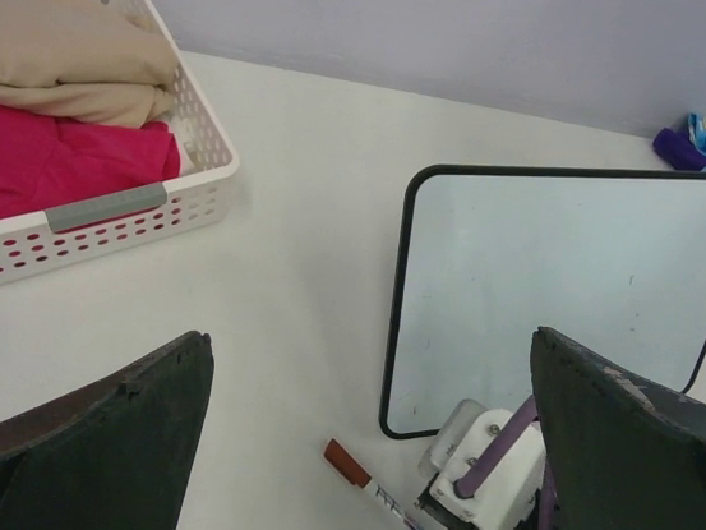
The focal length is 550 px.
What's the 3D distance the point at column 235, row 510 to the point at column 69, row 344 in mm?
=> About 173 mm.
Determine the distance from the point at column 52, row 393 to the point at column 87, row 54. Answer in mm.
=> About 251 mm.
what is distance of the point at column 69, row 344 to the camera
Answer in mm.
=> About 414 mm.
How far does the point at column 8, row 231 sit from the point at column 294, row 337 in mm?
=> About 215 mm.
Is the point at column 8, row 231 more than 800 mm from where the picture was taken?
=> No.
Given 810 mm, is the point at column 36, row 281 nearer the camera than that?
=> Yes.
